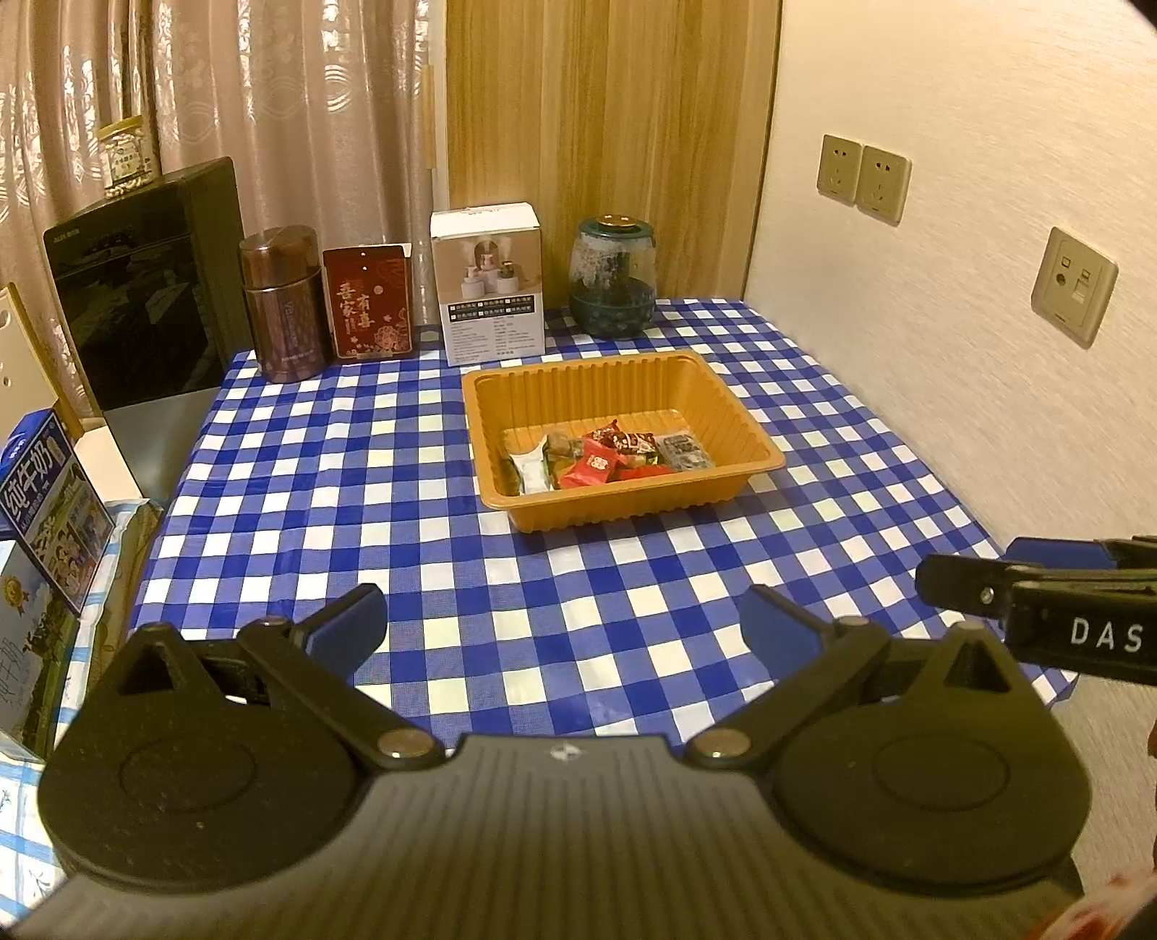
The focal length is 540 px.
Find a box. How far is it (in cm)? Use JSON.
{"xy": [489, 286], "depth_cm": 64.2}
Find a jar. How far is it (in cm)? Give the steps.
Location: (613, 279)
Endpoints: (569, 276), (656, 276)
Size in pixels = 656 − 569 = 87 px
Actual size ≈ 12.2 cm
Distance from the camera = focal length × actual size / size in pixels = 540 × 12.2 / 87 = 75.7 cm
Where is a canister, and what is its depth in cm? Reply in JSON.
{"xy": [283, 304], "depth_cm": 59.6}
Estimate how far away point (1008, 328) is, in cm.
40.6
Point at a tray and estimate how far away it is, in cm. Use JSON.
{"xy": [622, 507], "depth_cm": 47.3}
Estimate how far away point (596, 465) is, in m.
0.51
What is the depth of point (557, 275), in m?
0.80
